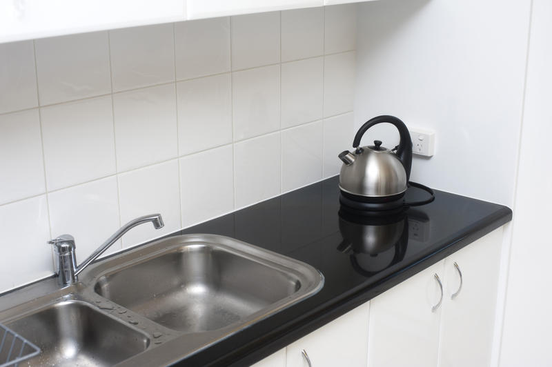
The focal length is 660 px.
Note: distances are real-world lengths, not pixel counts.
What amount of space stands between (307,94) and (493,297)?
93 cm

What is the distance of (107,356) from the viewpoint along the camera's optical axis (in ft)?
4.99

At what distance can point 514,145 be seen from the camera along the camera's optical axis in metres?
2.05

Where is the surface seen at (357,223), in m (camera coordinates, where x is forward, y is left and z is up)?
(2.00, -0.25, -0.12)

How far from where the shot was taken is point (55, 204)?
62.2 inches

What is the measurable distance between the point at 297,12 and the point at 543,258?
44.4 inches

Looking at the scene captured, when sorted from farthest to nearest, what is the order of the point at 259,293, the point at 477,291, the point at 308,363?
1. the point at 477,291
2. the point at 259,293
3. the point at 308,363

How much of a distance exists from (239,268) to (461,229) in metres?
0.67

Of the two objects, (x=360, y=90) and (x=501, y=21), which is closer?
(x=501, y=21)

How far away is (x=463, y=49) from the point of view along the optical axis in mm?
2096

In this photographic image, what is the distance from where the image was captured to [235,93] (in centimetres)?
196

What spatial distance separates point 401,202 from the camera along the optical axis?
6.80 feet

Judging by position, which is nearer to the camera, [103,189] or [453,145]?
[103,189]

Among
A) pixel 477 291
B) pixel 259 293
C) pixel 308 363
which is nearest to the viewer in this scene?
pixel 308 363

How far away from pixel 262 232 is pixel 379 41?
0.85m

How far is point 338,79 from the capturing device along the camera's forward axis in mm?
2322

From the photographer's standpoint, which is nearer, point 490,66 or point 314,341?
point 314,341

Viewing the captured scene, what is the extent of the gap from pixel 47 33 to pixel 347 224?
1144 millimetres

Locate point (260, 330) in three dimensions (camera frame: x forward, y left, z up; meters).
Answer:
(1.39, 0.03, -0.31)

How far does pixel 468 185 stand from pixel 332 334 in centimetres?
88

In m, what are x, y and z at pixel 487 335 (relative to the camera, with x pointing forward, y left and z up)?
(2.24, -0.72, -0.52)

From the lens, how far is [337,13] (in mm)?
2242

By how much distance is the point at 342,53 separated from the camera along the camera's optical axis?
2.31 metres
